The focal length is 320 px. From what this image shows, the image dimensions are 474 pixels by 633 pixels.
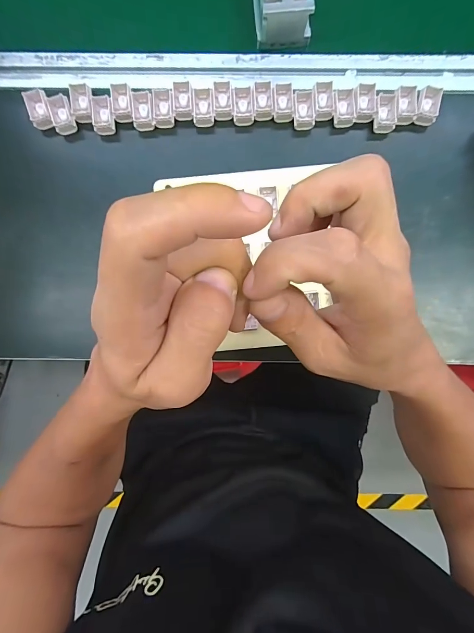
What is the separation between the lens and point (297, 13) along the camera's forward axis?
333mm

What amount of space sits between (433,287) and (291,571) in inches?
12.07

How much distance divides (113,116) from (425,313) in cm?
40.2

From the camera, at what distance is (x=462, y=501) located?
0.270 m

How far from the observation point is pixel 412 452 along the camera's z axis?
12.17 inches

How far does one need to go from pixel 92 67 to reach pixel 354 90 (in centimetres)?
28.7

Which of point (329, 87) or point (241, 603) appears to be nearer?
point (241, 603)

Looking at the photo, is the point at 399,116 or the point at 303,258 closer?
the point at 303,258

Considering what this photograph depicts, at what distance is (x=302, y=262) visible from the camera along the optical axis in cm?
11.6

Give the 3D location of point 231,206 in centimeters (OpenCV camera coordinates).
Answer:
(-0.2, -3.1, 9.2)

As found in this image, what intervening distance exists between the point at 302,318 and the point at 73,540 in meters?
0.266

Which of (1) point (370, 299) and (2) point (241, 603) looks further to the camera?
(2) point (241, 603)

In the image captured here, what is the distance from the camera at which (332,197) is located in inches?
5.11

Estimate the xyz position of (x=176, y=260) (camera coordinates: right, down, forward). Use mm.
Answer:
(-24, -22, 125)

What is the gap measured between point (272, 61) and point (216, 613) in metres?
0.493

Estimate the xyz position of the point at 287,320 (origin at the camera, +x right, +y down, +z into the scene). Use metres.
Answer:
(0.023, 0.002, 0.146)

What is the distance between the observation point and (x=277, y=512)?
30.0cm

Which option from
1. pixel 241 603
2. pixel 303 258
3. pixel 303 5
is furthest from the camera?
pixel 303 5

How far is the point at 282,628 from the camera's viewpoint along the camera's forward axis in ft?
0.616

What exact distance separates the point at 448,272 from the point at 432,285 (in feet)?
0.072

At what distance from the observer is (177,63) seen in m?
0.359

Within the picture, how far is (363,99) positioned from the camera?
0.347 m

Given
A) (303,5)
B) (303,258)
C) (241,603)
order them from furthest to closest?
(303,5) > (241,603) > (303,258)
